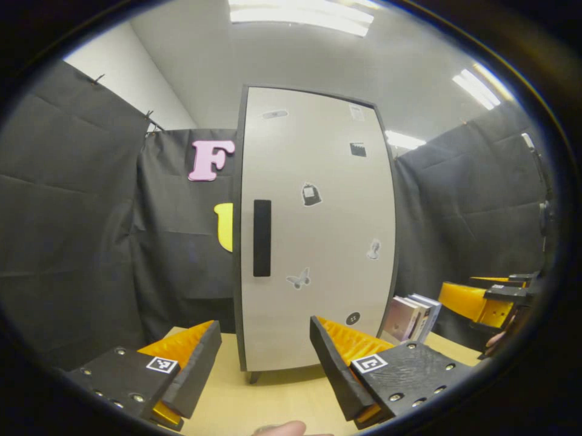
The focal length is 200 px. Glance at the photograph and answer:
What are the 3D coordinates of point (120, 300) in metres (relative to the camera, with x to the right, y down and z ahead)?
(-0.908, 0.517, 0.653)

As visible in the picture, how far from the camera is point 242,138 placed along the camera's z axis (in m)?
0.373

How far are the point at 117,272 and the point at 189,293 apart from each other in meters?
0.455

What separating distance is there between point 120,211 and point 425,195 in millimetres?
1892

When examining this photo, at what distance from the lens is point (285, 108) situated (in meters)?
0.410

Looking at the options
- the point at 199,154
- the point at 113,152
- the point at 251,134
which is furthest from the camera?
the point at 199,154

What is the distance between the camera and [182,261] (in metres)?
0.955

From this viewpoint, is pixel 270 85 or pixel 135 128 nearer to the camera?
pixel 270 85

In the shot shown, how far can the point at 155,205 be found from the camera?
967 mm

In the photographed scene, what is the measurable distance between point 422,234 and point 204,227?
4.339 ft

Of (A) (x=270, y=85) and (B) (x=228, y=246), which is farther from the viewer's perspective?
(B) (x=228, y=246)

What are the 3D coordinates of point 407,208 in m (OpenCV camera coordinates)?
(0.774, -0.072, 1.123)

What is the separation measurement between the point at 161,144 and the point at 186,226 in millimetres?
733

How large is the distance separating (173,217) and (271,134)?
2.999ft

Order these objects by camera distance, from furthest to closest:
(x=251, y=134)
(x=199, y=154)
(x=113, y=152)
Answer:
1. (x=199, y=154)
2. (x=113, y=152)
3. (x=251, y=134)

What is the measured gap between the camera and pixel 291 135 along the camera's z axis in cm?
40.2

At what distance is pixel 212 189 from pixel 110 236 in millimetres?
716

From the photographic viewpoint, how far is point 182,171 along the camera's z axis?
1.093 m

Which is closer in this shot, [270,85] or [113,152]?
[270,85]

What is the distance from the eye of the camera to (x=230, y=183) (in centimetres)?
118.1

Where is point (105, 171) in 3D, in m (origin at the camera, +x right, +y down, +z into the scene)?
(-1.013, -0.308, 0.677)

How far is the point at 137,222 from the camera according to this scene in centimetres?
90.3

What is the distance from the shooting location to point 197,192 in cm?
109.4
